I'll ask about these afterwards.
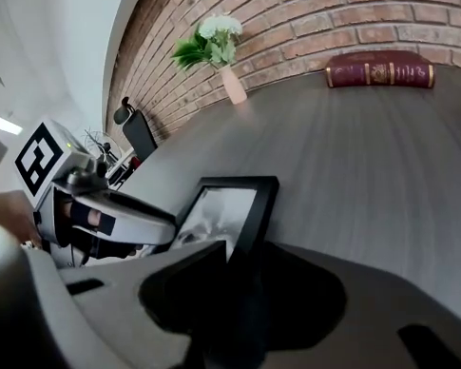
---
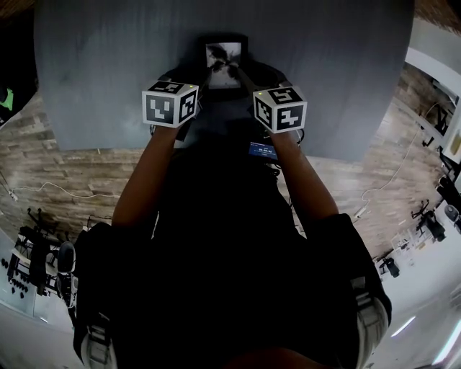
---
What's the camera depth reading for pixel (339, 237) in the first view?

Roughly 8.7 cm.

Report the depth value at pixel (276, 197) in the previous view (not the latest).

Roughly 14.2 cm.

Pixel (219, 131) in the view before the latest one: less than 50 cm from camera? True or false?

True.

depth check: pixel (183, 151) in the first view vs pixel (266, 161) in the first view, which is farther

pixel (183, 151) in the first view

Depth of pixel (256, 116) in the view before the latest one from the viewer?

That's 30.2 cm.

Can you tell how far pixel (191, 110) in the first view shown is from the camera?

About 83.6 cm from the camera.

